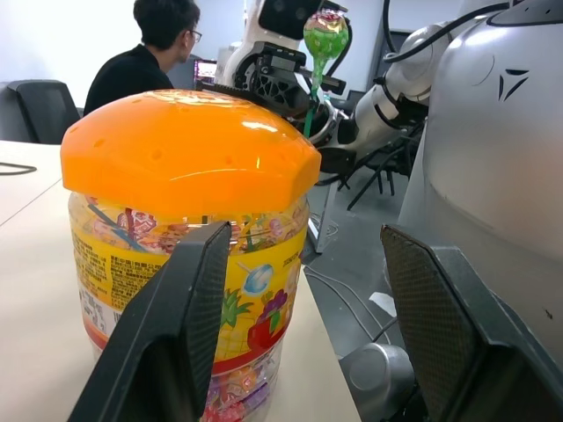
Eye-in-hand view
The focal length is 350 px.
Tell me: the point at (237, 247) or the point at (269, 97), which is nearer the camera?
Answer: the point at (237, 247)
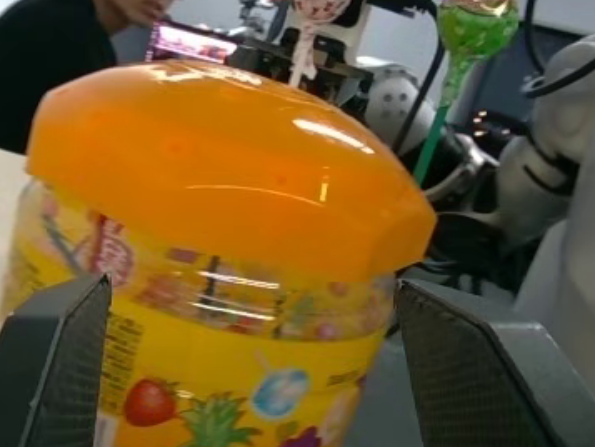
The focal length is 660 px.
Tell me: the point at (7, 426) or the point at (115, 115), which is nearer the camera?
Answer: the point at (7, 426)
